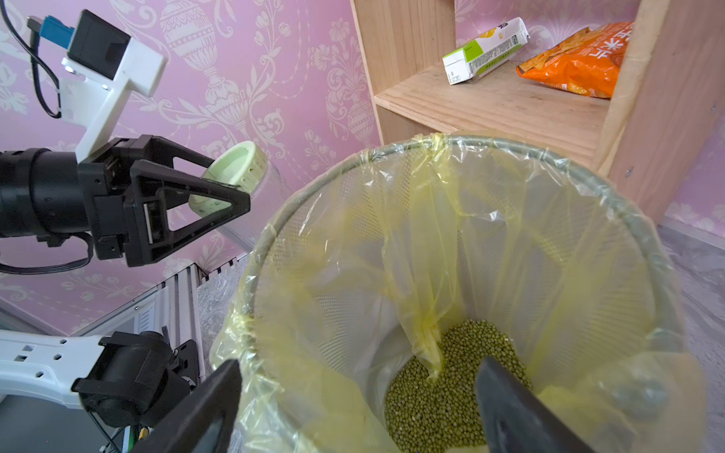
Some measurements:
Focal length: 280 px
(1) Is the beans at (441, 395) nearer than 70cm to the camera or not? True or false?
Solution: True
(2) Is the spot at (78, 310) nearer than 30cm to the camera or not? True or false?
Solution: False
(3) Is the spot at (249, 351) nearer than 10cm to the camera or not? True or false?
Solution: False
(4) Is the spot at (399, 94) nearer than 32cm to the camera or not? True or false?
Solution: False
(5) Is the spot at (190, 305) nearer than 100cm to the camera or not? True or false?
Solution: True
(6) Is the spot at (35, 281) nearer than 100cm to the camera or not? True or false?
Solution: True
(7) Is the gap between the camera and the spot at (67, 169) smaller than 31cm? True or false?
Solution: True
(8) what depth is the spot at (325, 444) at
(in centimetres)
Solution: 11.6cm
